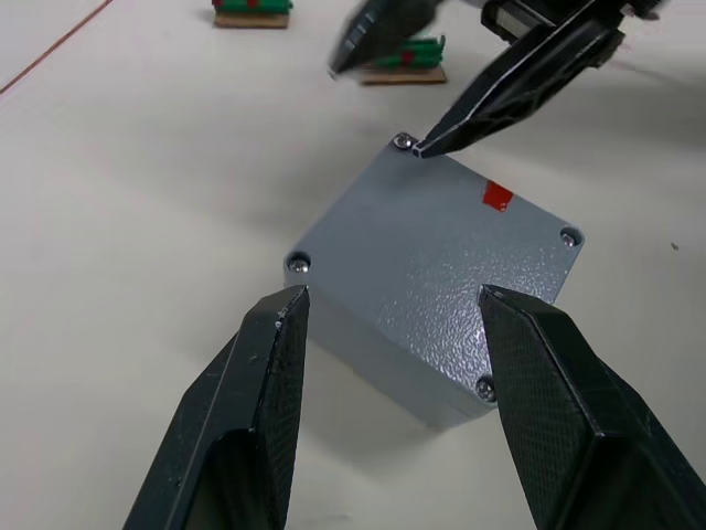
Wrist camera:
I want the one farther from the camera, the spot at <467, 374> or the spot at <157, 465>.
the spot at <467, 374>

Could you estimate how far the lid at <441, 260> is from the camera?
13.7 cm

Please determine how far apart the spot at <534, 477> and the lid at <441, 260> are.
7.7 cm

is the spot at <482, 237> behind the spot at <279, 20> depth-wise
no

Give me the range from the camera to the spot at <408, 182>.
15.1 cm

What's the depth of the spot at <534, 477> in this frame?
7.0 cm

